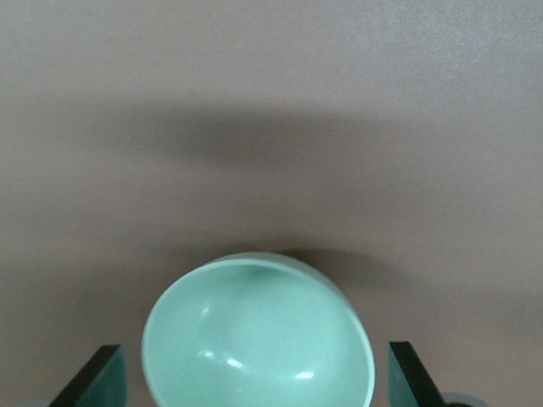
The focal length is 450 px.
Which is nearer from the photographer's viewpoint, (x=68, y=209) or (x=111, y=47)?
(x=111, y=47)

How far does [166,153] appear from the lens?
282 millimetres

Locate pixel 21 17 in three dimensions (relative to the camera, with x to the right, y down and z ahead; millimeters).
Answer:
(-153, -114, 272)

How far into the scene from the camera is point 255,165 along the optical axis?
274mm

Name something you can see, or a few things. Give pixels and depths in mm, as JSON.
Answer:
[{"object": "green bowl", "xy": [257, 368], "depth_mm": 303}]

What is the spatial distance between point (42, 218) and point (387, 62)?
246 millimetres

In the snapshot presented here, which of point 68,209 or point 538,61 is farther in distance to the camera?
point 68,209

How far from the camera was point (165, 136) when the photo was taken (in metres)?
0.279

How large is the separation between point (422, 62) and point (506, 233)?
11.2 centimetres

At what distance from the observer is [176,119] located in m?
0.274

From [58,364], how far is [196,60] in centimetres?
24.6

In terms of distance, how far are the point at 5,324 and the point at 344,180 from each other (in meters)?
0.271

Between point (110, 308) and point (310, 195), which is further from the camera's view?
point (110, 308)

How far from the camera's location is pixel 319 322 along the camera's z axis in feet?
0.934

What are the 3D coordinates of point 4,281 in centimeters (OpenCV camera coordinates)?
(-19.2, 5.6, 32.7)

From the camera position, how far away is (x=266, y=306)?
291 mm

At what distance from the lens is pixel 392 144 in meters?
0.255

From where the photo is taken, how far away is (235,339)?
0.301 metres
